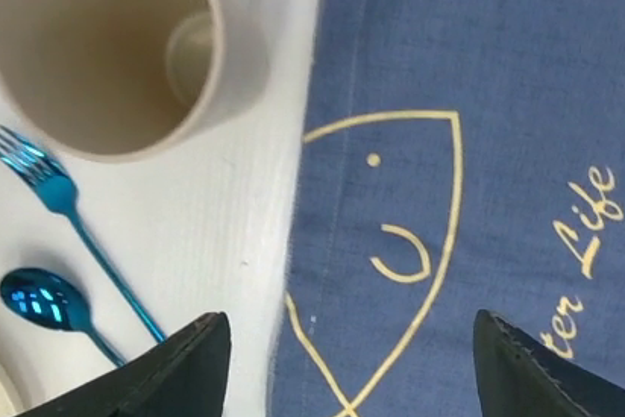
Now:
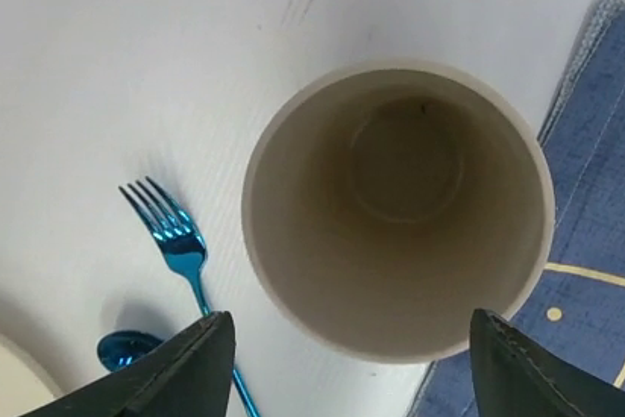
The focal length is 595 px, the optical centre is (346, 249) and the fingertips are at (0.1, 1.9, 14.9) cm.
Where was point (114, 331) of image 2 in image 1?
[8, 272]
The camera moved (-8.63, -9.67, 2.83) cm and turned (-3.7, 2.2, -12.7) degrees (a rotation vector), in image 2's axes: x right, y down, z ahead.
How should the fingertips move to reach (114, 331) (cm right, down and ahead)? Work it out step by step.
Same point in image 1: (8, 272)
Lens distortion: small
Without the rotation = (8, 272) rotated by (3.7, -2.2, 12.7) degrees = (-16, 155)
Parallax in y = 155 - 331 = -176 px
Pixels from centre = 155 - 249 = -94 px
Depth = (focal length × move down - pixels from centre × move ahead) / parallax = (595 × (-9.67) - (-94) × 2.83) / (-176) = (-5753.65 - (-266.02)) / (-176) = -5487.63 / (-176) = 31.2 cm
Right of the camera = (x - centre x) × depth / focal length = (114 - 346) × 31.2 / 595 = -12.2 cm
Down from the camera = (y - centre y) × depth / focal length = (331 - 249) × 31.2 / 595 = 4.3 cm
Offset = (right, down, depth) - fingertips = (-12.2, 4.3, 31.2) - (0.1, 1.9, 14.9) = (-12.3, 2.4, 16.3) cm
Would the fingertips close on that exact spot? no
